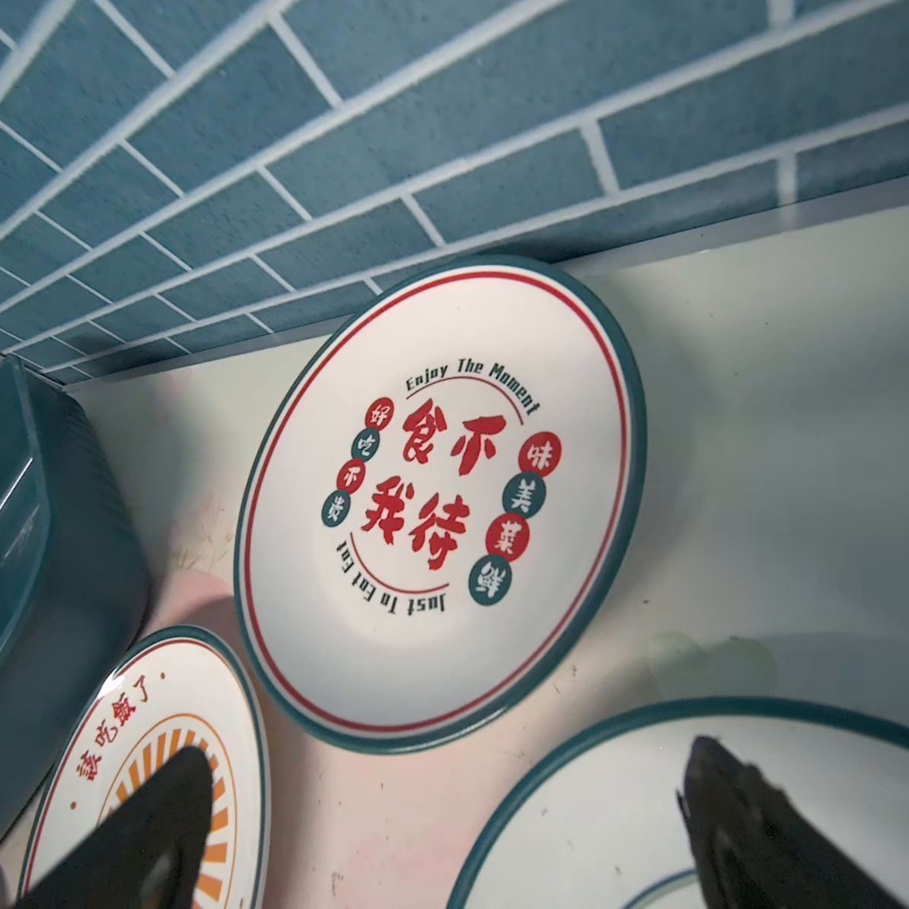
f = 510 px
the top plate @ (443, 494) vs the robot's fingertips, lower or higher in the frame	higher
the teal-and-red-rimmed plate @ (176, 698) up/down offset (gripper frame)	0.13m down
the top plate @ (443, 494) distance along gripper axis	0.14m
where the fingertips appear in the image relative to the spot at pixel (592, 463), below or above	below
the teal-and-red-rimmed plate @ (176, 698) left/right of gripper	left
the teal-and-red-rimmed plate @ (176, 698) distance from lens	0.27m
